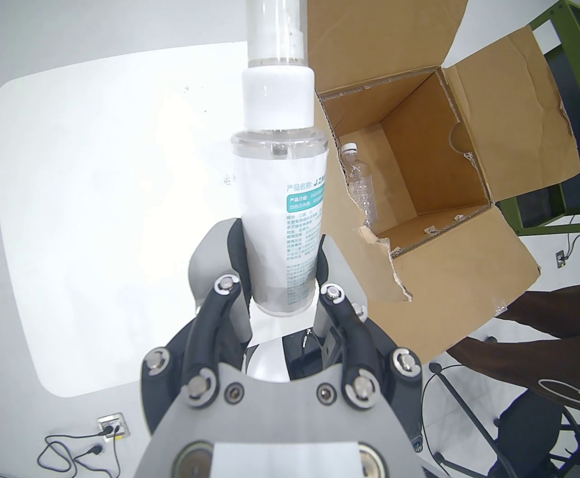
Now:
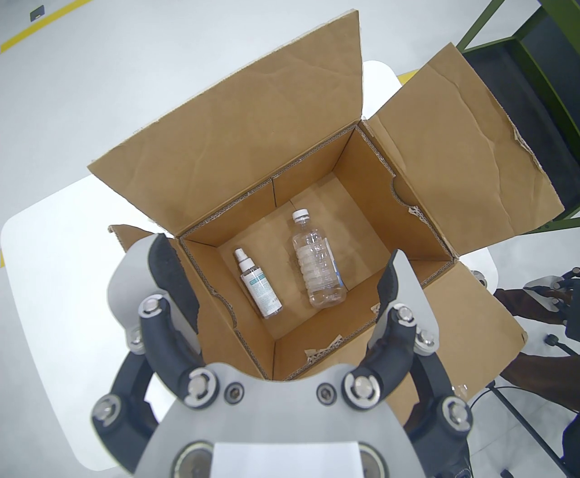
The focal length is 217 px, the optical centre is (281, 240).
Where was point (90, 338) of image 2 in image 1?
[92, 234]
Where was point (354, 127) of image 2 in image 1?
[434, 71]
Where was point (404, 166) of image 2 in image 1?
[469, 115]
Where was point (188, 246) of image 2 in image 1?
hidden
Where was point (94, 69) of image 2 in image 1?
out of view
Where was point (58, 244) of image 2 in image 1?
[71, 119]
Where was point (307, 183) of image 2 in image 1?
[361, 123]
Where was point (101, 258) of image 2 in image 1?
[123, 146]
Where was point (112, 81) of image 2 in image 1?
out of view
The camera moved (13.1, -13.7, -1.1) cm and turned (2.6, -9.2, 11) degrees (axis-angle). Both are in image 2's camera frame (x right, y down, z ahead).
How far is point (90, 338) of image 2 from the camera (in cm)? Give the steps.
Same point in image 1: (92, 234)
Lens distortion: too large to triangulate
Depth by eye ≈ 41.5 cm
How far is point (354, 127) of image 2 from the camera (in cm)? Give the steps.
Same point in image 1: (434, 71)
Lens distortion: too large to triangulate
Depth by eye ≈ 30.0 cm
